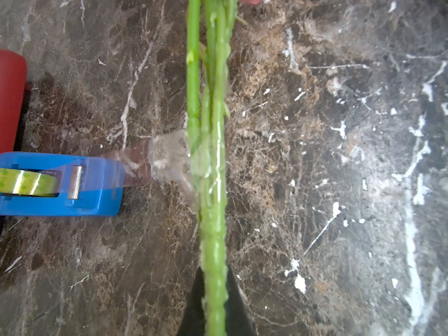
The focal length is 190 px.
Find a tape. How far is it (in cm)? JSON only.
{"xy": [7, 181], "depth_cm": 15.0}
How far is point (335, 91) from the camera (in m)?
0.153
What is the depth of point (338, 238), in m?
0.134
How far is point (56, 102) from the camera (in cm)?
23.8
